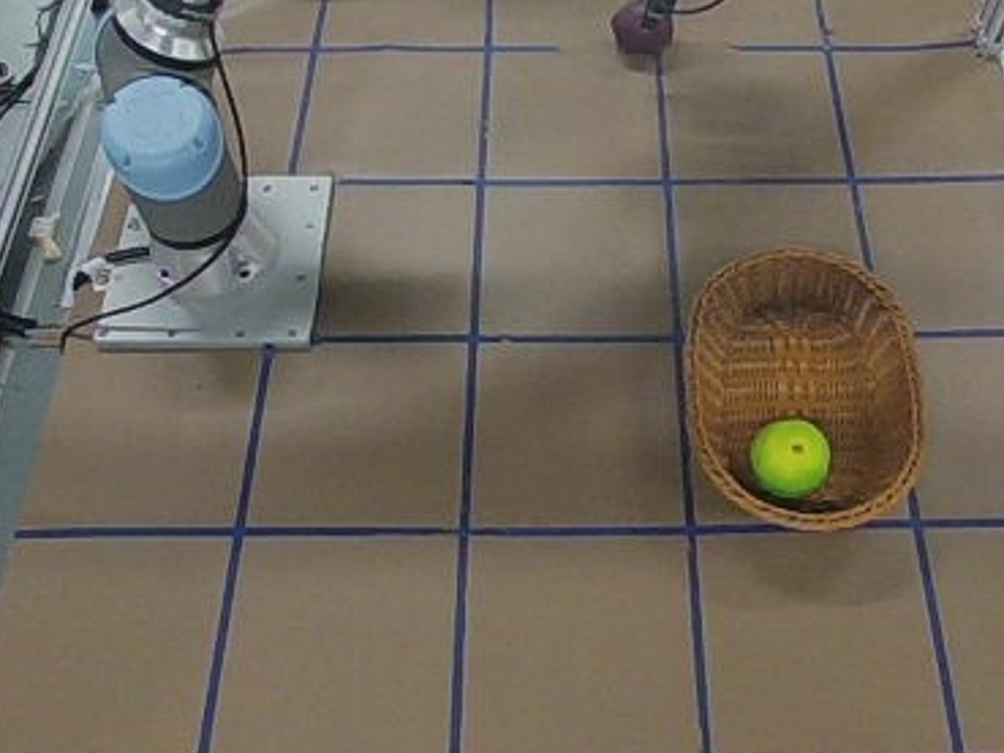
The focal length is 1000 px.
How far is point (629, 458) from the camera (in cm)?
110.5
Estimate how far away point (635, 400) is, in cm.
114.1
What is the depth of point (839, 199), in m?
1.278
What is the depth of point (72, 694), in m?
0.980
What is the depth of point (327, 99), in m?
1.368
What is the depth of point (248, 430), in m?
1.124
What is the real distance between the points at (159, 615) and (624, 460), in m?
0.508
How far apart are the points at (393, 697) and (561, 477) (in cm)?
28.5
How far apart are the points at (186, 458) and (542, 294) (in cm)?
44.7
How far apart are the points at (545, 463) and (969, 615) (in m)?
0.463
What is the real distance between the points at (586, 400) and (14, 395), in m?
1.477
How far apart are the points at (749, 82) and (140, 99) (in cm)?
79.6
